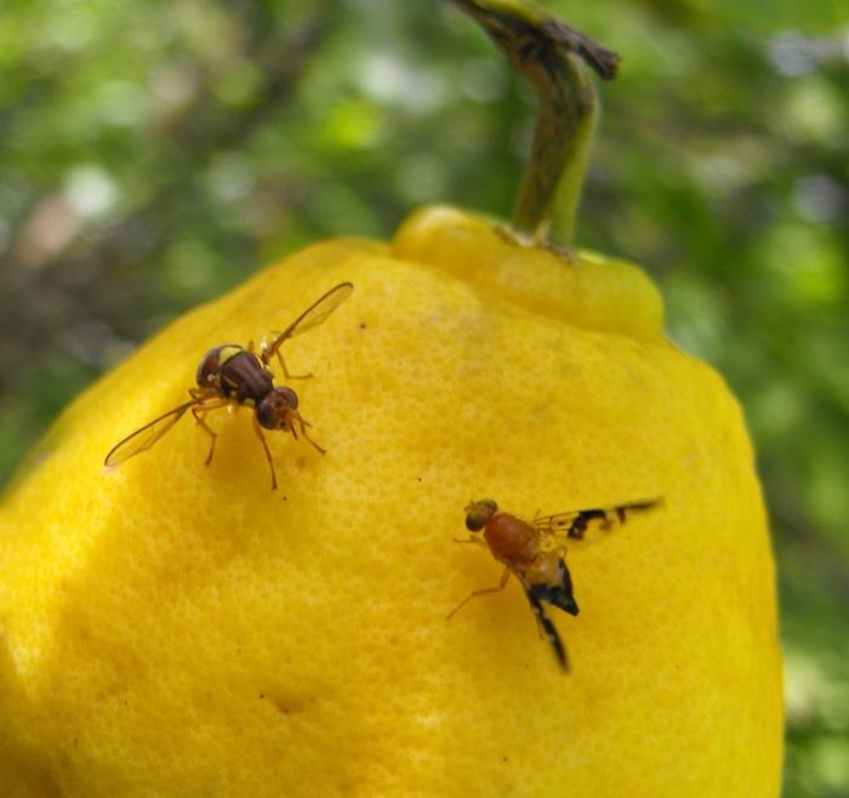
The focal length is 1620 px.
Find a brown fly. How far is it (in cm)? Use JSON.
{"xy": [241, 387], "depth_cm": 6.6}
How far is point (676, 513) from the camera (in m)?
0.068
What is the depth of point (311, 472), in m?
0.065
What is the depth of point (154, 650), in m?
0.063
